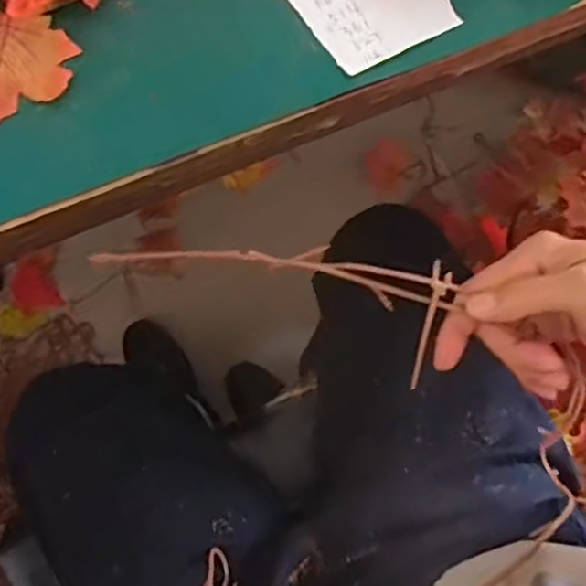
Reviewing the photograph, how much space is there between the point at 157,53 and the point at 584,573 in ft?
1.281

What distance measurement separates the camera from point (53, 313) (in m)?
1.038

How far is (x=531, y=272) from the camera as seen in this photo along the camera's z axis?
14.07 inches

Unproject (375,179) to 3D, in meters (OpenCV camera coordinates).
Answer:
(0.142, -0.198, 1.109)

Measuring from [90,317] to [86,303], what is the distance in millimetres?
26

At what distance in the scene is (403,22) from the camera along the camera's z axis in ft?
1.342

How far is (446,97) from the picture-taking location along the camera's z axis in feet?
3.695

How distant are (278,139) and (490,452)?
0.974 ft

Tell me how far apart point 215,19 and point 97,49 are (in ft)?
0.256

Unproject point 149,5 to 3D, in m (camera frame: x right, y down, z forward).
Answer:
(-0.094, -0.189, 0.405)

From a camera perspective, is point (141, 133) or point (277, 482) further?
point (277, 482)

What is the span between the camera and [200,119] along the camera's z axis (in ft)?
1.291

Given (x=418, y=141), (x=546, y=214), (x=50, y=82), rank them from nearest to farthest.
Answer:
(x=50, y=82)
(x=546, y=214)
(x=418, y=141)

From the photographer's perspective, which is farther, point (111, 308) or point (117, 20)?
point (111, 308)

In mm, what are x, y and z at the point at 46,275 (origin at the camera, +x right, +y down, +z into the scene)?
(-414, -31, 1075)

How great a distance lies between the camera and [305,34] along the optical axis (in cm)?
40.6

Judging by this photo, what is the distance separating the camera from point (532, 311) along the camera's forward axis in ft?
1.168

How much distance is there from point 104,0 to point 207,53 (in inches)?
3.11

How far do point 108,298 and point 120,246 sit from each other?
0.288ft

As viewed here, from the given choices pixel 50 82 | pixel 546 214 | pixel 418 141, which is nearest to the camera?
pixel 50 82

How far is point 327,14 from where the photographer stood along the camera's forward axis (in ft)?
1.346

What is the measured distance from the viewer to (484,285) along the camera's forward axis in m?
0.369
